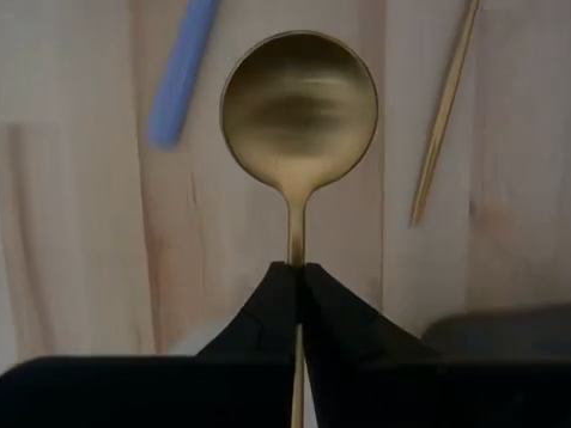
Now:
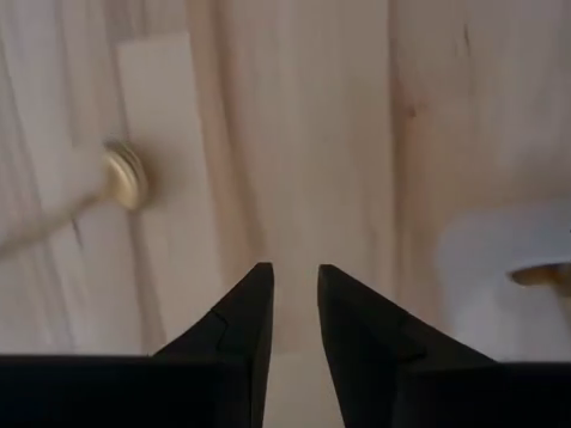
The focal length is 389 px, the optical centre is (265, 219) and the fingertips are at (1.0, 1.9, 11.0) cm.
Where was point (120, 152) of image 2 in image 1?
out of view
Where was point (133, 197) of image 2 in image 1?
out of view
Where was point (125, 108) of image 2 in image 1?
out of view
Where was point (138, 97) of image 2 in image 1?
out of view
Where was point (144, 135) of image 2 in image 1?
out of view
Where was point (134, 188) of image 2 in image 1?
out of view
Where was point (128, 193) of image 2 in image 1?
out of view
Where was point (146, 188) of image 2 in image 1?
out of view
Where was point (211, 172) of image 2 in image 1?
[11, 277]
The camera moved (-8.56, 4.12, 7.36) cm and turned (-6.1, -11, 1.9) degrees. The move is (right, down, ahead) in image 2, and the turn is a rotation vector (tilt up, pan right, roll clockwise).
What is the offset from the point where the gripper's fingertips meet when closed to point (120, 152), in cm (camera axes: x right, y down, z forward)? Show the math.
Same point in image 1: out of view, so can't triangulate
Depth by eye ≈ 21.4 cm
Right of the camera = (x − centre x) × depth ÷ focal length = (120 − 265) × 21.4 ÷ 389 = -8.0 cm
Down from the camera = (y − centre y) × depth ÷ focal length = (152 − 219) × 21.4 ÷ 389 = -3.7 cm
Offset = (right, down, depth) − fingertips = (-8.0, -3.7, 21.4) − (1.0, 1.9, 11.0) = (-9.0, -5.6, 10.4) cm
Between the fingers? no
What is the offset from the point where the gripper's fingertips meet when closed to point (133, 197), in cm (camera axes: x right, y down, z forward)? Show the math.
Same point in image 1: out of view, so can't triangulate
Depth by eye ≈ 21.4 cm
Right of the camera = (x − centre x) × depth ÷ focal length = (133 − 265) × 21.4 ÷ 389 = -7.3 cm
Down from the camera = (y − centre y) × depth ÷ focal length = (197 − 219) × 21.4 ÷ 389 = -1.2 cm
Offset = (right, down, depth) − fingertips = (-7.3, -1.2, 21.4) − (1.0, 1.9, 11.0) = (-8.3, -3.1, 10.4) cm
Between the fingers? no
